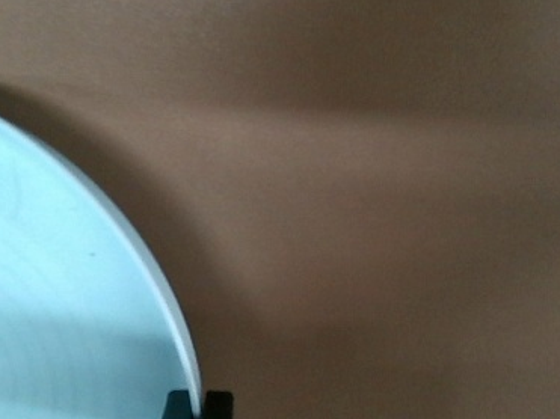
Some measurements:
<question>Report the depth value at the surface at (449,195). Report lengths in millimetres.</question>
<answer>Close to 147 millimetres.</answer>
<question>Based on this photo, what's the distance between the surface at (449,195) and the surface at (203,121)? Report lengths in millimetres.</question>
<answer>Roughly 64 millimetres.</answer>
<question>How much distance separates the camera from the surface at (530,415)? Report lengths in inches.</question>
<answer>The camera is 6.5 inches from the surface at (530,415).</answer>
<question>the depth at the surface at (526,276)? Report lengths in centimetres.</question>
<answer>It's roughly 15.2 centimetres from the lens.</answer>
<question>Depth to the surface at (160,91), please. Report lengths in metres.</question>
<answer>The depth is 0.147 metres.</answer>
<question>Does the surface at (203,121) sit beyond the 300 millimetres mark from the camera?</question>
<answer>No.</answer>
